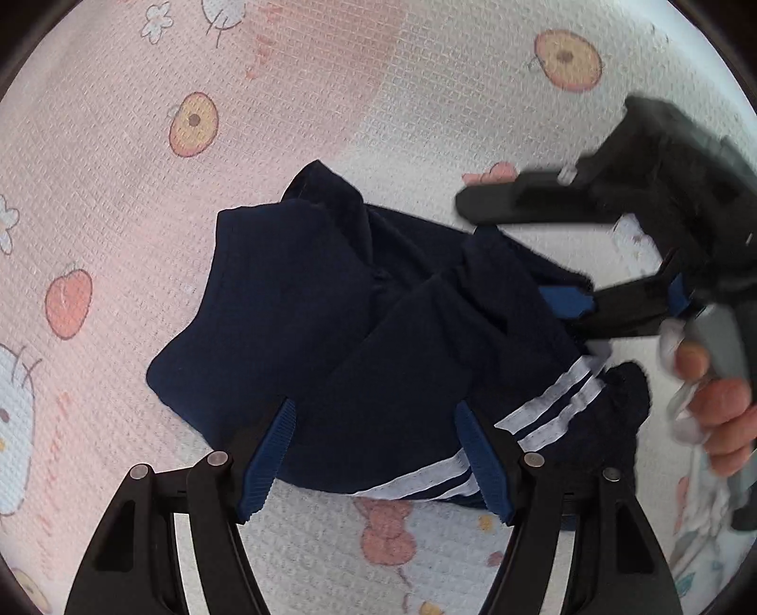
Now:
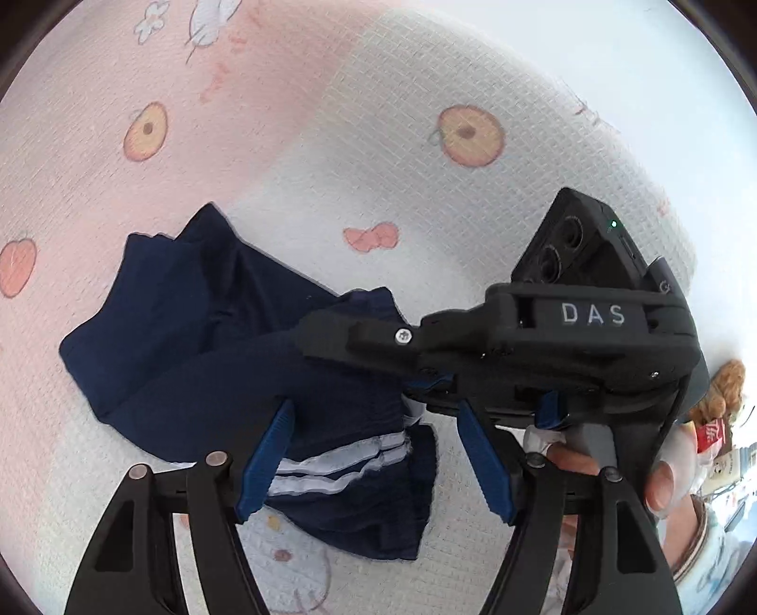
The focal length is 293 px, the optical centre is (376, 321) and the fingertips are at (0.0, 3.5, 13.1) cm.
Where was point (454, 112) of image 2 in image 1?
[547, 38]
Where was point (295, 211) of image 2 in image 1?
[402, 165]
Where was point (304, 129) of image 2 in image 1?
[385, 79]
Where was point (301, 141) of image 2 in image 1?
[384, 92]
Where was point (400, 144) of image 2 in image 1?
[499, 77]
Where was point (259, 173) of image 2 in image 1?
[346, 134]
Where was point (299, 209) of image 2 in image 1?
[405, 162]
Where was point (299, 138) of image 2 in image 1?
[381, 90]
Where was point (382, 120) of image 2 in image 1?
[473, 55]
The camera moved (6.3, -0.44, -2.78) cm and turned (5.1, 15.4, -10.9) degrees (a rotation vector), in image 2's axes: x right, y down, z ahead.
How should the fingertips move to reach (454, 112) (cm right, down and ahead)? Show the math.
Same point in image 1: (547, 38)
Lens distortion: too large to triangulate
Depth by eye ≈ 18.0 cm
Right of the camera ≈ 6.2 cm
Down from the camera ≈ -16.4 cm
From the fingertips = (right, down, depth) − fingertips = (6.2, -16.4, 18.0) − (0.0, 3.5, 13.1) = (6.2, -19.9, 4.9) cm
Would the fingertips close on that exact spot? no
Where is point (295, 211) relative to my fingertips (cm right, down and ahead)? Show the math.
Same point in image 1: (402, 165)
Lens distortion: too large to triangulate
Depth by eye ≈ 26.8 cm
Right of the camera ≈ -8.0 cm
Down from the camera ≈ -10.9 cm
From the fingertips = (right, down, depth) − fingertips = (-8.0, -10.9, 26.8) − (0.0, 3.5, 13.1) = (-8.0, -14.4, 13.7) cm
Would the fingertips close on that exact spot? no
